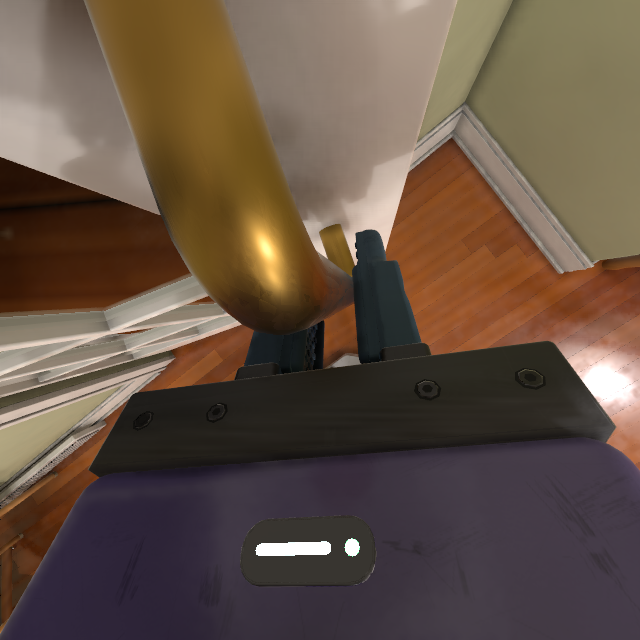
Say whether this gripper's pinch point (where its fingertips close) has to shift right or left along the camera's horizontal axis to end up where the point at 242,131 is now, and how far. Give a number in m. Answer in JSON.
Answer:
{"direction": "left", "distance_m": 0.016}

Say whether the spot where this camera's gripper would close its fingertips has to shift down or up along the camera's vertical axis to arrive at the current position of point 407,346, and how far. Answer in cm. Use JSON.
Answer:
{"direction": "down", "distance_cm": 3.3}

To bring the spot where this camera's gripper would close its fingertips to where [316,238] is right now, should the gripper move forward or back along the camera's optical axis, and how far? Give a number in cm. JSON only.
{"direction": "forward", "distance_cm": 8.0}

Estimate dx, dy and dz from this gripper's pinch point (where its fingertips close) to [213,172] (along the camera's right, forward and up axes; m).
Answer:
(-0.019, -0.118, -0.012)

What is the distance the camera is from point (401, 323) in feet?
0.292

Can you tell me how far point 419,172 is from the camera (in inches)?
41.81

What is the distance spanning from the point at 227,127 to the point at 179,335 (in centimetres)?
90.9

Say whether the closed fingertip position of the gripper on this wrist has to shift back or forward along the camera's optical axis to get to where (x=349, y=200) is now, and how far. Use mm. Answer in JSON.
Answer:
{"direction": "forward", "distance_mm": 19}

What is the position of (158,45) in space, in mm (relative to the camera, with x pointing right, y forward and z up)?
(-16, 32, 28)

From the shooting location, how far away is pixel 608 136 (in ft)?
1.983

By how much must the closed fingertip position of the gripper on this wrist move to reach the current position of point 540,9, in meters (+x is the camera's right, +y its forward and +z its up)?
(0.378, 0.409, 0.518)

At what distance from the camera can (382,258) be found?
0.119 metres

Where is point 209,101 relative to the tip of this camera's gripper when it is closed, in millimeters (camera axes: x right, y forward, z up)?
(-19, -118, -4)

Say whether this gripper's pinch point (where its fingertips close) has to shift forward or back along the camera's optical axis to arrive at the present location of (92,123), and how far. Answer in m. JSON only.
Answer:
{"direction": "back", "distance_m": 0.087}

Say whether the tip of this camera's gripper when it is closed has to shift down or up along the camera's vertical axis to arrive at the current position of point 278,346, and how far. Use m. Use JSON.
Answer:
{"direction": "down", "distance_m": 0.034}

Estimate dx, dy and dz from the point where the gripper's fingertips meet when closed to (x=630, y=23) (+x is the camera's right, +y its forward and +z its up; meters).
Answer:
(0.442, 0.312, 0.404)

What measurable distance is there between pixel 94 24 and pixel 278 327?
0.041 m

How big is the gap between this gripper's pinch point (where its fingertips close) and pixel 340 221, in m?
0.067

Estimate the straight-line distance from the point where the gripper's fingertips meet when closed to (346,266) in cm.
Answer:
6.0

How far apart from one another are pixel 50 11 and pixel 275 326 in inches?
2.08
